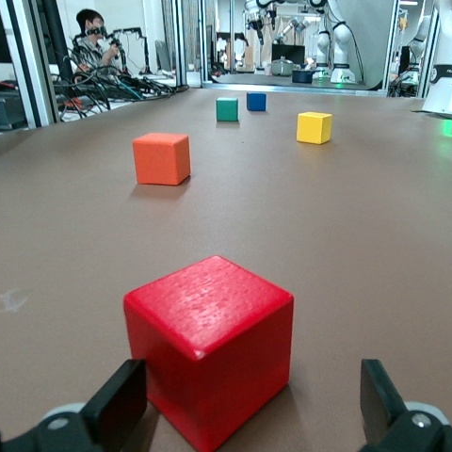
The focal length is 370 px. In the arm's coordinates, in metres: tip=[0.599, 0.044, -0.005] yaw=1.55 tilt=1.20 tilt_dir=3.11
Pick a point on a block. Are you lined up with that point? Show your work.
Block: pixel (210, 327)
Spot straight below the gripper: (254, 368)
Gap right in the picture ~ -0.013 m
Gap up in the picture ~ -0.023 m (measured parallel to the ground, though from here the point appears above the landing spot)
Picture right, in the arm's axes = (cos(yaw), sin(yaw)) = (cos(1.55), sin(1.55)) = (0.021, 1.000)
Picture up, in the arm's axes = (-sin(yaw), cos(yaw)) = (-1.000, 0.021)
Move = gap right * picture right + gap up * picture up = -0.013 * (0.021, 1.000) + (-0.023) * (-1.000, 0.021) = (0.023, -0.013) m
New position = tip + move = (0.599, 0.044) + (0.023, -0.013) = (0.622, 0.031) m
Distance to move = sqrt(0.023**2 + (-0.013)**2) = 0.026 m
Lined up (within 0.02 m)? 0.026 >= 0.02, so no
